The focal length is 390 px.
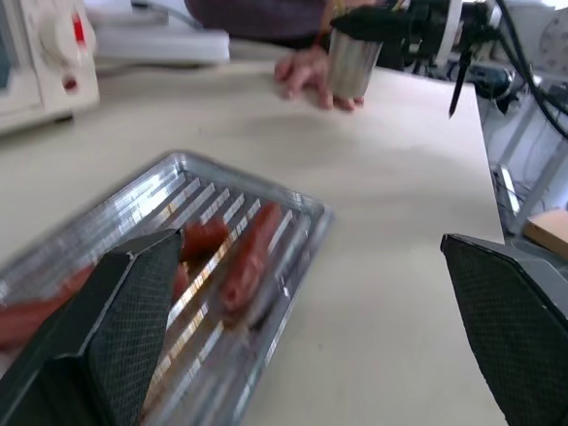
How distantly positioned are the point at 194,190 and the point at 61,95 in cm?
15.3

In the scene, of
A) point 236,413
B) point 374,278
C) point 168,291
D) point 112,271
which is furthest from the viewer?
point 374,278

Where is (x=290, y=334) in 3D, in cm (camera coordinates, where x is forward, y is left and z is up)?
(19.1, -0.3, -6.1)

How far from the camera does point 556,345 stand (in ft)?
0.199

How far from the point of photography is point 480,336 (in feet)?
0.271

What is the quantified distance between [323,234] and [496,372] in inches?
7.36

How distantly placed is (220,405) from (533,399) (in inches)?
4.90

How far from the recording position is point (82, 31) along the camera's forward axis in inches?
11.92

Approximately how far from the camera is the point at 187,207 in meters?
0.264

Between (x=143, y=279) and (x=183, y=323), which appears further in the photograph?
(x=183, y=323)

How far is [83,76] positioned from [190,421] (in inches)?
12.16

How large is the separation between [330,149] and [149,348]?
0.326 meters

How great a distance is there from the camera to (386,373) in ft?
0.597

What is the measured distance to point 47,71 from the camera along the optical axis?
30.6 cm

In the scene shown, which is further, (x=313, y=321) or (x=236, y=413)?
(x=313, y=321)

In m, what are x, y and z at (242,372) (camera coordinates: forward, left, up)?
(0.169, 0.019, -0.072)

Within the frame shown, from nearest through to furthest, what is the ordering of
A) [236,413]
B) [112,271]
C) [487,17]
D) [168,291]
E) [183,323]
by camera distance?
[112,271] < [168,291] < [236,413] < [183,323] < [487,17]

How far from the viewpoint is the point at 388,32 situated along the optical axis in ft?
1.165

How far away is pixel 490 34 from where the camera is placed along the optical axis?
332 millimetres

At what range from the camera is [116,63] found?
523 millimetres

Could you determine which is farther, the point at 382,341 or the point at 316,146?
the point at 316,146

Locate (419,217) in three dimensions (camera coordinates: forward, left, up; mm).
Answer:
(299, -107, -4)

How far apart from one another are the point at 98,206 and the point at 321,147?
214 mm
